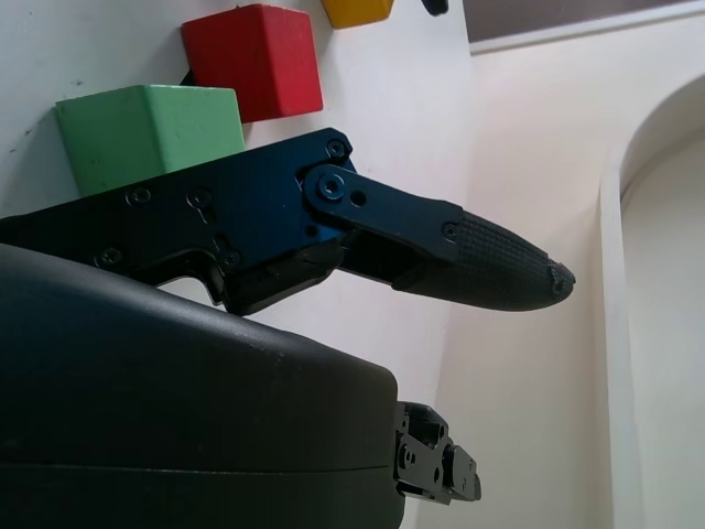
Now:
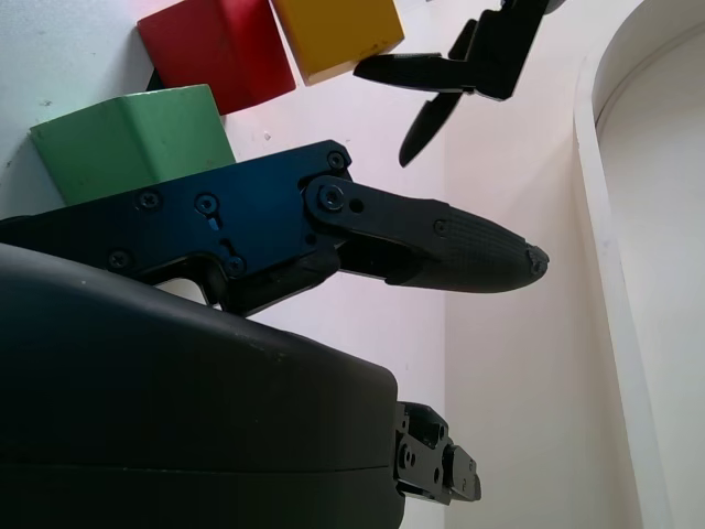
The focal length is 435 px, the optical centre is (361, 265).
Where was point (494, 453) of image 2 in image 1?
[469, 514]
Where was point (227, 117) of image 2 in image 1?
[250, 125]
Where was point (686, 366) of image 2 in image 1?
[685, 458]
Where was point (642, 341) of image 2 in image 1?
[641, 423]
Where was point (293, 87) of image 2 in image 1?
[320, 108]
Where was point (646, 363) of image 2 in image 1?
[642, 447]
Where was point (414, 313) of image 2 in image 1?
[409, 353]
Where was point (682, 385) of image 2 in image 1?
[678, 477]
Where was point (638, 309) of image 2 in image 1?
[641, 389]
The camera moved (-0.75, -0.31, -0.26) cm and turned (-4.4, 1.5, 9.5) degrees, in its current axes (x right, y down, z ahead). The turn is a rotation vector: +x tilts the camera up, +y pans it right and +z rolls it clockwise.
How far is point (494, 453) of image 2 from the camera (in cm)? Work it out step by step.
Match in image 1: (469, 514)
Lens distortion: small
With the camera's turn undone = (469, 514) rotated by (4.4, -1.5, -9.5) degrees = (488, 451)
Parallax in x = 488 - 494 = -6 px, too small to triangulate
Depth ≈ 63.1 cm
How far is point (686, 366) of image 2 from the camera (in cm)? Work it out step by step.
Match in image 1: (685, 458)
Lens distortion: small
With the camera's turn undone = (685, 458) rotated by (4.4, -1.5, -9.5) degrees = (683, 364)
Parallax in x = 683 - 686 = -3 px, too small to triangulate
Depth ≈ 70.6 cm
